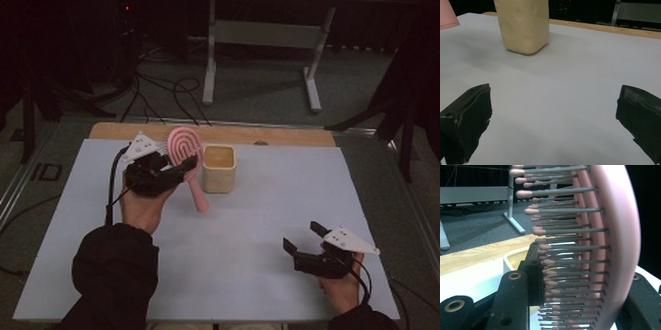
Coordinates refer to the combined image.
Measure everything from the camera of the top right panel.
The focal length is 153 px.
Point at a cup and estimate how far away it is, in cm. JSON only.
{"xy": [525, 24], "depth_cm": 26.7}
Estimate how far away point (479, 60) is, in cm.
31.5
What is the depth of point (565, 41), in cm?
35.2
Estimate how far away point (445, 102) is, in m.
0.228
